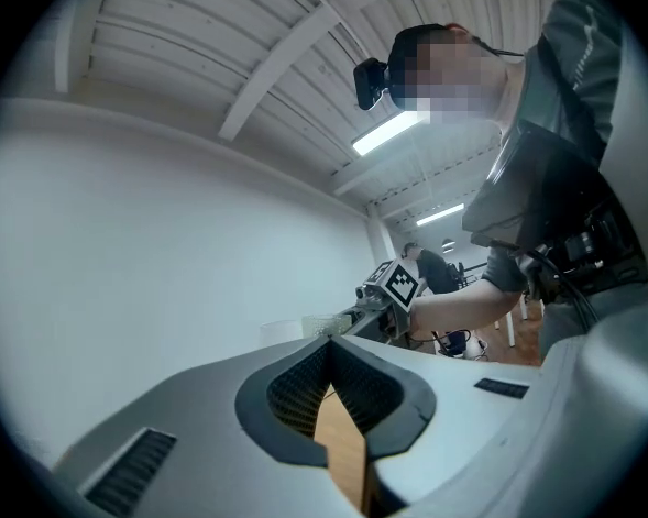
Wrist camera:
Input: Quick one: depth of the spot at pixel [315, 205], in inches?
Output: 80.5
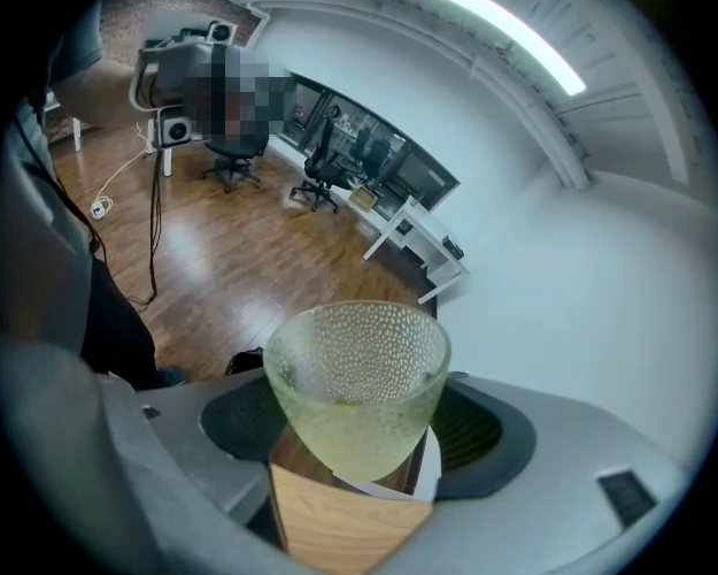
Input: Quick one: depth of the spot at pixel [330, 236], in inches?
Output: 73.6
